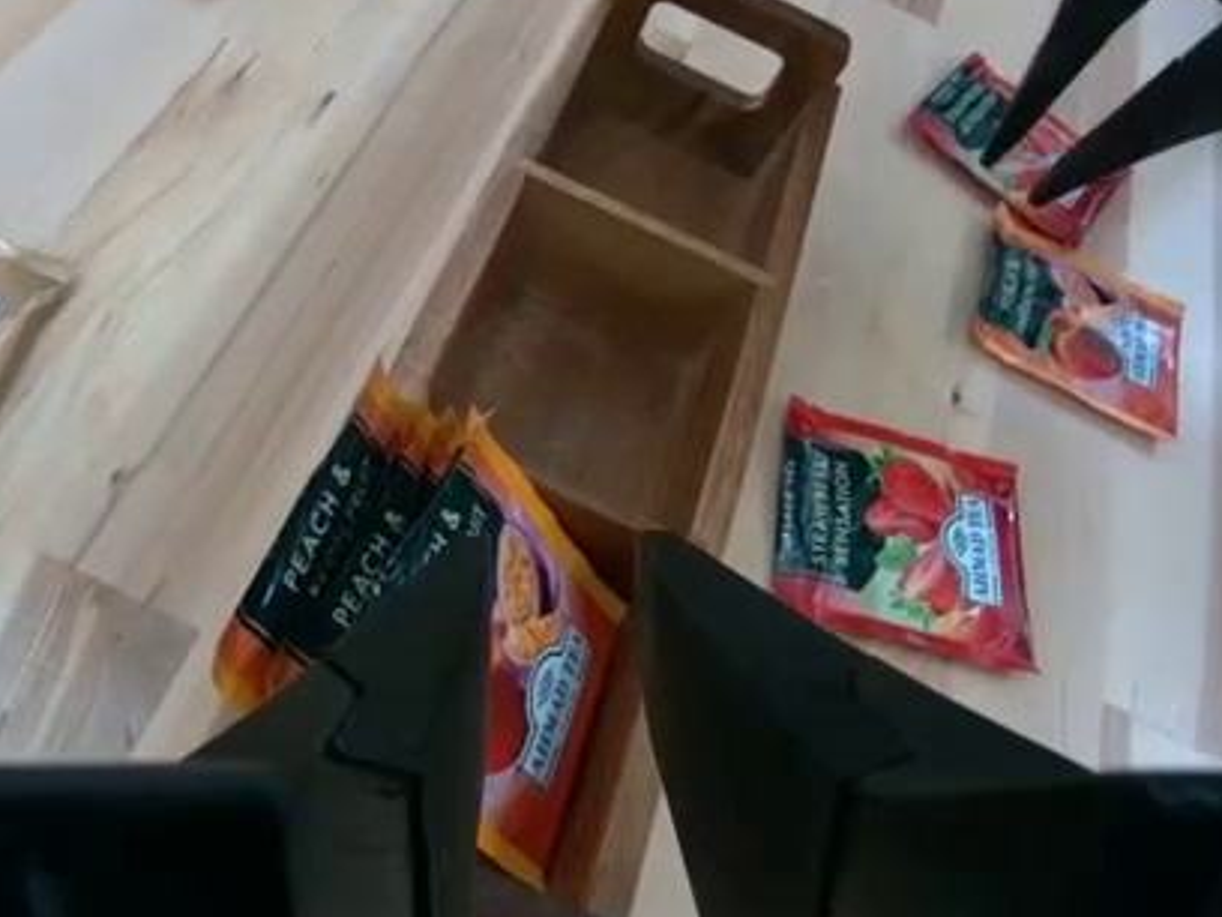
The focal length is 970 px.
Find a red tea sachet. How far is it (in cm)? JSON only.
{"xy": [1079, 328], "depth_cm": 32.5}
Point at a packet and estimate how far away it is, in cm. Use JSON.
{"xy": [900, 522], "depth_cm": 26.9}
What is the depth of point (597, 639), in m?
0.202
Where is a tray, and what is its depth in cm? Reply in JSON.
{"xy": [600, 325], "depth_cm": 26.8}
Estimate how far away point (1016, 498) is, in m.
0.285
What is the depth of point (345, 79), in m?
0.302
